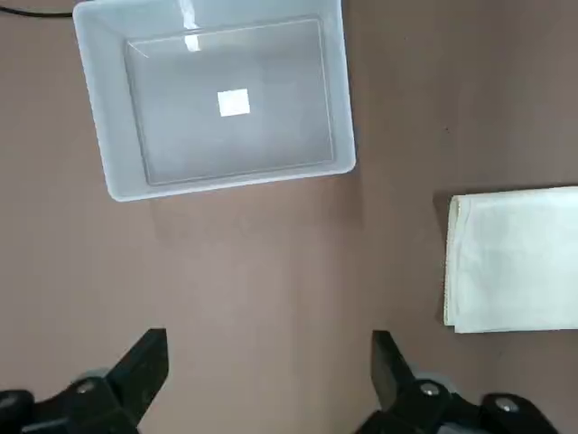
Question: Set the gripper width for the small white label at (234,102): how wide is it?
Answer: 0.047 m.

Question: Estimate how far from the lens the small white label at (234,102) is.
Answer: 0.534 m.

